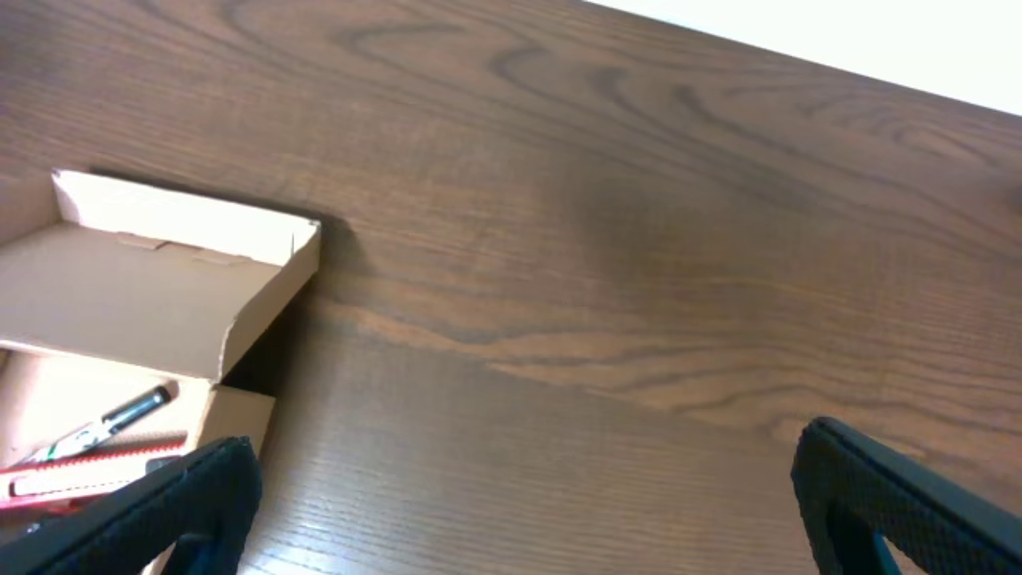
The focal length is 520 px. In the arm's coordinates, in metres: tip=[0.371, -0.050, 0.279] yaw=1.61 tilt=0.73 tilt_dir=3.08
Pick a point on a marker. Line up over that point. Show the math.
Marker: pixel (101, 430)
Where the gripper would land: (471, 451)
Gap right in the picture ≈ -0.253 m
Gap up in the picture ≈ 0.012 m
Picture right, in the arm's axes = (cos(yaw), sin(yaw)) = (cos(1.61), sin(1.61)) = (-0.039, 0.999)
Picture up, in the arm's axes = (-sin(yaw), cos(yaw)) = (-0.999, -0.039)
Move = gap right × picture right + gap up × picture up = -0.253 × (-0.039, 0.999) + 0.012 × (-0.999, -0.039) = (-0.002, -0.253) m
New position = tip + move = (0.371, -0.050) + (-0.002, -0.253) = (0.369, -0.303) m
Distance to move = √((-0.002)² + (-0.253)²) = 0.253 m
Lined up before moving (within 0.02 m)? 0.253 ≥ 0.02, so no
